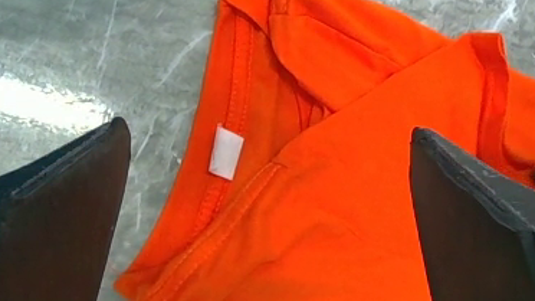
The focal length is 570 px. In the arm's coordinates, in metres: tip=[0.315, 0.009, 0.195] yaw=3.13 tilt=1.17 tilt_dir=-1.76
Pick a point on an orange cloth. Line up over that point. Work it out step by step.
Orange cloth: at (294, 255)
Spot straight below the gripper: (151, 176)
Gap right in the image ≈ 0.080 m
Gap up in the image ≈ -0.042 m
Image right, in the arm's axes = (cos(yaw), sin(yaw)) = (cos(3.13), sin(3.13)) = (-1.000, 0.012)
Image up, in the arm's axes = (-sin(yaw), cos(yaw)) = (-0.012, -1.000)
Move = gap right × image right + gap up × image up = 0.080 × (-1.000, 0.012) + (-0.042) × (-0.012, -1.000) = (-0.079, 0.043) m
Target = tip + move = (0.315, 0.009) + (-0.079, 0.043) = (0.236, 0.052) m
Distance to move = √((-0.079)² + 0.043²) = 0.090 m
Lined up to begin with (within 0.02 m)? 0.090 ≥ 0.02, so no
